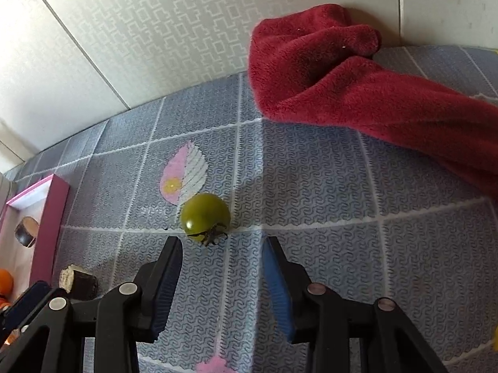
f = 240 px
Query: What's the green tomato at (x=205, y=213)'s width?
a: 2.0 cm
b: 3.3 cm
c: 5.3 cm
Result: b
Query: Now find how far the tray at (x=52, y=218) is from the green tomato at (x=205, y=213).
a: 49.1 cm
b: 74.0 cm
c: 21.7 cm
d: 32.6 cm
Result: c
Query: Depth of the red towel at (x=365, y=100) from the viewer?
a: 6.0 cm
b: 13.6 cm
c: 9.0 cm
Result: b
